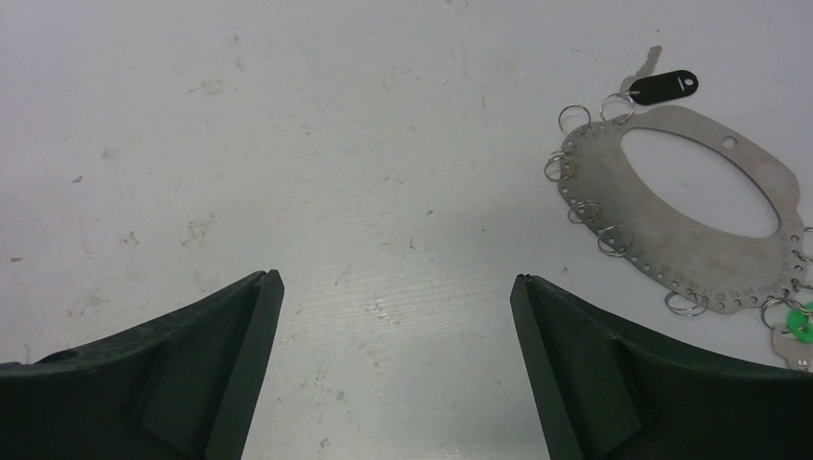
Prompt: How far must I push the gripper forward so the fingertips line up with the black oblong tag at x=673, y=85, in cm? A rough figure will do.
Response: Looks like 20cm.

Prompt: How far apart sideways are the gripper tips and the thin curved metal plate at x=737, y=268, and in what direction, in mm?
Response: Maybe 224mm right.

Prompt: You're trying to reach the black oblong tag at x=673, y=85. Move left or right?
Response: I'd say right.

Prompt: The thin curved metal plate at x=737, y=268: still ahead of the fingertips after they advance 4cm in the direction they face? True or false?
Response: true

